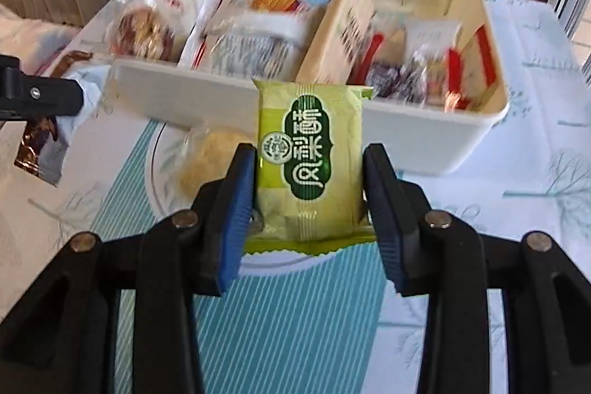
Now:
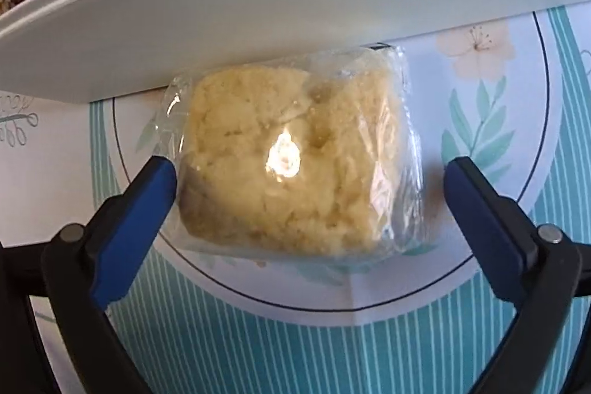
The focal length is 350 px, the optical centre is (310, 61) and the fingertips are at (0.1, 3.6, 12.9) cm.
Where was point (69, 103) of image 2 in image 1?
[140, 113]
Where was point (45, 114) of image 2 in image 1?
[121, 111]
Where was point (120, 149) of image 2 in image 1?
[155, 148]
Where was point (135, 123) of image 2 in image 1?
[170, 139]
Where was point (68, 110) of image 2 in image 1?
[136, 116]
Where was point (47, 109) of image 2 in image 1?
[123, 109]
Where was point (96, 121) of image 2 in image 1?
[149, 129]
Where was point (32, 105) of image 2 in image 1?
[116, 102]
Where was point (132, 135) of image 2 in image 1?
[166, 143]
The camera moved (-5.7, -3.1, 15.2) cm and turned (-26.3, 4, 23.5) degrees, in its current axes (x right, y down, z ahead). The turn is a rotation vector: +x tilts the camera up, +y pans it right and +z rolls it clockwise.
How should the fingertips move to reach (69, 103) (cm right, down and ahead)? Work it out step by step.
In image 1: (140, 113)
Lens distortion: too large to triangulate
Depth by eye: about 14.9 cm
Right of the camera: about -12.5 cm
Down from the camera: about 2.2 cm
From the fingertips = (right, down, depth) - fingertips = (-12.5, 2.2, 14.9) - (0.1, 3.6, 12.9) = (-12.6, -1.4, 2.0) cm
If I closed now, would that point be between the fingertips? no
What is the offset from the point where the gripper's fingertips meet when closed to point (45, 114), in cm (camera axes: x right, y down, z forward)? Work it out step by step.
In image 1: (121, 111)
Lens distortion: too large to triangulate
Depth by eye: about 15.2 cm
Right of the camera: about -14.7 cm
Down from the camera: about 3.0 cm
From the fingertips = (right, down, depth) - fingertips = (-14.7, 3.0, 15.2) - (0.1, 3.6, 12.9) = (-14.8, -0.6, 2.3) cm
If I closed now, would that point be between the fingertips? no
